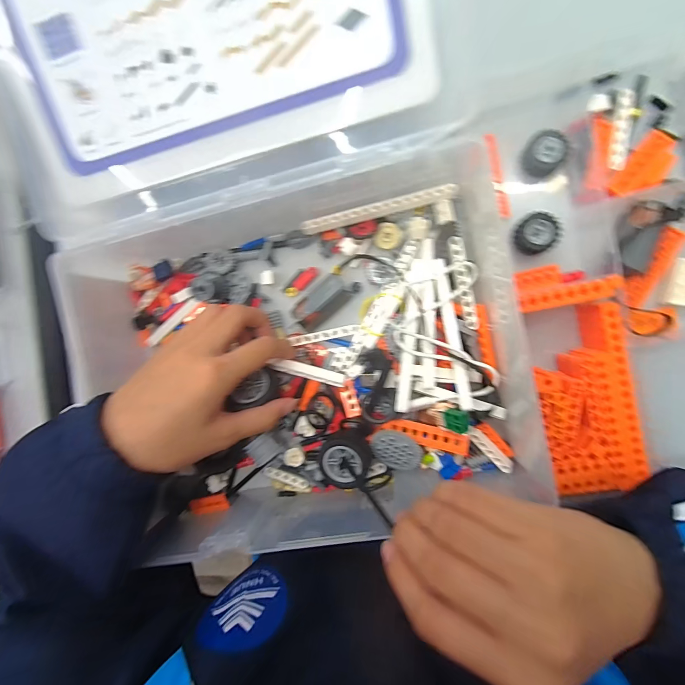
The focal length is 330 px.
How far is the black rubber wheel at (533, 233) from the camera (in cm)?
25.2
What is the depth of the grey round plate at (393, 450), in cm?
26.6
